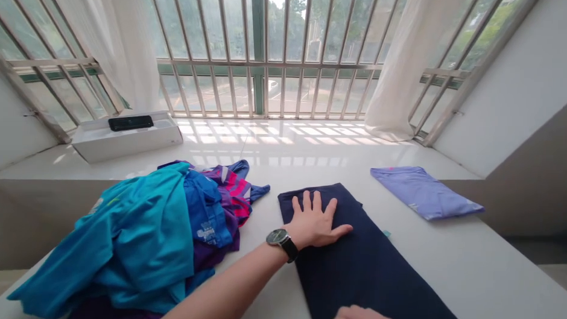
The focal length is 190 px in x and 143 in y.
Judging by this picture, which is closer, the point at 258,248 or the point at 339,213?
the point at 258,248

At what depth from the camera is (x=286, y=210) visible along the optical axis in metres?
0.475

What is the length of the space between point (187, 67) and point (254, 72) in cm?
36.5

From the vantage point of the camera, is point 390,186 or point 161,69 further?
point 161,69

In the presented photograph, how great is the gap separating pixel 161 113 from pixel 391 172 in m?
1.106

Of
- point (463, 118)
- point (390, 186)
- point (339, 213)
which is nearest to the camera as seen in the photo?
point (339, 213)

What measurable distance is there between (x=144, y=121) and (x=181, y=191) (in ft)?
2.481

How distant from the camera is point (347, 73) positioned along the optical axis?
38.95 inches

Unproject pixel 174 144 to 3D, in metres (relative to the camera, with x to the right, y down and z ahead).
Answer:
(-0.526, -0.098, 0.892)

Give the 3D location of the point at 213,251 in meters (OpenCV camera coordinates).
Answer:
(-0.125, 0.213, 0.365)

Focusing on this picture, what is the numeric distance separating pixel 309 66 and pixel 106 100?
1239 millimetres

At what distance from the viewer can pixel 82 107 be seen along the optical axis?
922mm

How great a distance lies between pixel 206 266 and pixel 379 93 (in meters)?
1.117

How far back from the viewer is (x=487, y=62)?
1.978 feet

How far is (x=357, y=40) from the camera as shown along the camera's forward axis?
839 millimetres

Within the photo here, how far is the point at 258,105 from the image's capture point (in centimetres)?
117.9

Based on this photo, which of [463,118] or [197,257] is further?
[463,118]

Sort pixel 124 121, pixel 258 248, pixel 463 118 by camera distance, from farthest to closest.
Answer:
pixel 124 121 → pixel 463 118 → pixel 258 248

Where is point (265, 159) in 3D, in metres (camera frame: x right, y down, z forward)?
(-0.151, -0.007, 1.568)

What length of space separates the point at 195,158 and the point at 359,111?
136.7 centimetres

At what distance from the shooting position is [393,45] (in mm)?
801

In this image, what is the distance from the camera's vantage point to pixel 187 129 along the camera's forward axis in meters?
1.107

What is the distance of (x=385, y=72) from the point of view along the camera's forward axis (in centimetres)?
88.2
